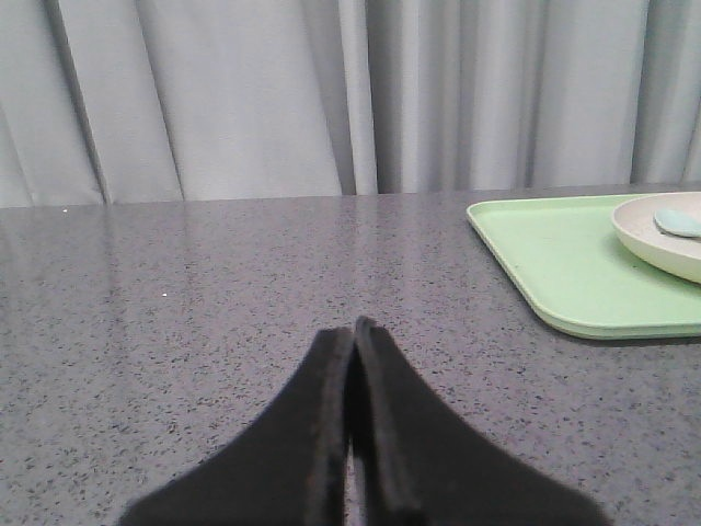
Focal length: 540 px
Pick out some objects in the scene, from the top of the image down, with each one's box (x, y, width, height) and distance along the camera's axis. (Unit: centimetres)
1. white curtain: [0, 0, 701, 206]; 61.5 cm
2. green tray: [467, 195, 234, 145]; 43.3 cm

